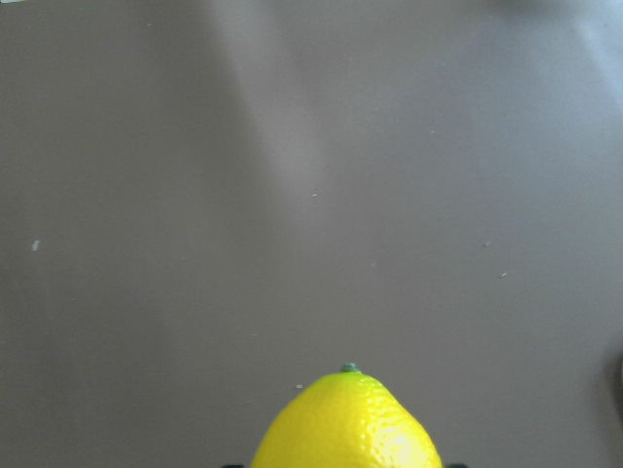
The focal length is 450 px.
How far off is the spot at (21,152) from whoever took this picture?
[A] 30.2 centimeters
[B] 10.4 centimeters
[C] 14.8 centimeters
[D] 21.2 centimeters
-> [A] 30.2 centimeters
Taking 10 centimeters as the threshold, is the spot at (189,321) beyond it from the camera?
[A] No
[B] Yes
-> [B] Yes
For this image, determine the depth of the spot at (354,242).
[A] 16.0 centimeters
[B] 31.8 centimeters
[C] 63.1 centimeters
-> [B] 31.8 centimeters
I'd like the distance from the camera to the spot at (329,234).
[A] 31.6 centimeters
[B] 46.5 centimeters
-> [A] 31.6 centimeters
